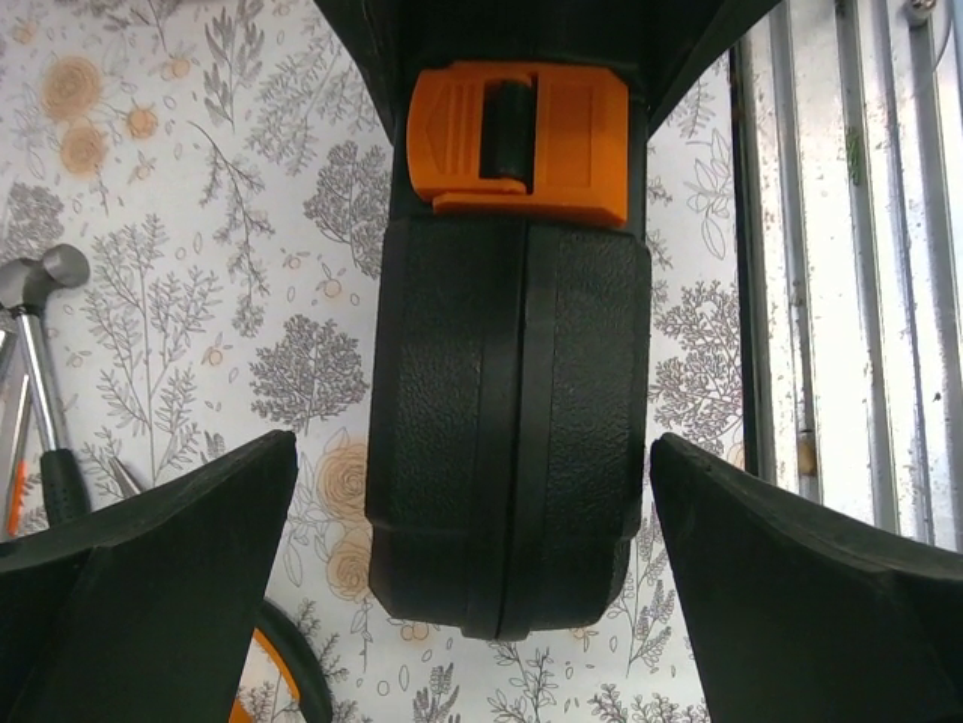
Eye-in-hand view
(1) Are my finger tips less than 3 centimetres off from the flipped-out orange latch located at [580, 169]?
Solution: No.
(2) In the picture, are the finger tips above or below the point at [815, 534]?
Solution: Above.
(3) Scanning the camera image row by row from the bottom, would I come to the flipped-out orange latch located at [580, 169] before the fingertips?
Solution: No.
